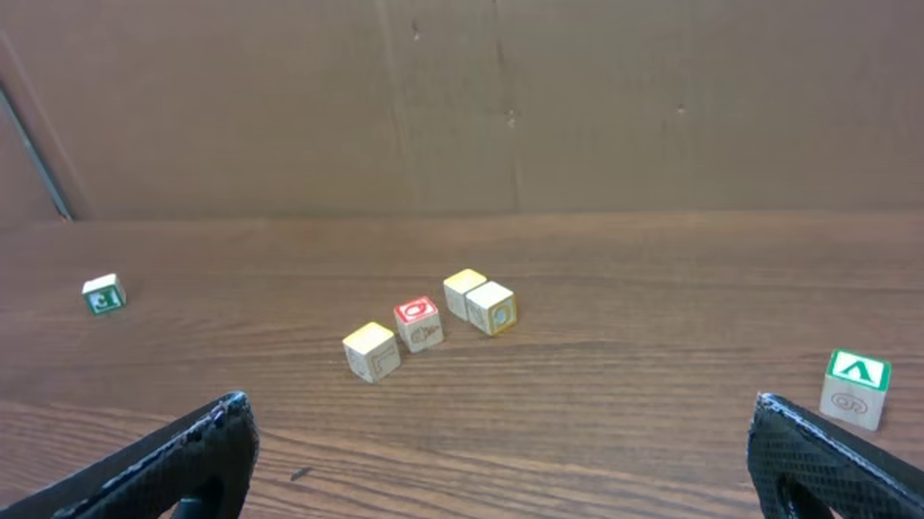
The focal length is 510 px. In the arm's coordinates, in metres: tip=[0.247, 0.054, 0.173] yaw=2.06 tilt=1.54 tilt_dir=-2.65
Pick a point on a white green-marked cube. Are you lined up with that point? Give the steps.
White green-marked cube: at (858, 375)
Spot straight below the gripper: below the picture
Offset right in the picture ~ 0.187 m
Offset up in the picture ~ 0.158 m
Picture right, in the arm's axes = (cos(yaw), sin(yaw)) = (cos(2.06), sin(2.06)) = (-0.470, 0.883)
Picture up, in the arm's axes = (-sin(yaw), cos(yaw)) = (-0.883, -0.470)
Move = offset right * picture right + offset up * picture up = 0.187 * (-0.470, 0.883) + 0.158 * (-0.883, -0.470) = (-0.227, 0.091) m
New position = tip + move = (0.247, 0.054) + (-0.227, 0.091) = (0.020, 0.145) m
Distance to move = sqrt((-0.227)**2 + 0.091**2) = 0.245 m
Lined up (within 0.02 m)? 0.245 >= 0.02, so no
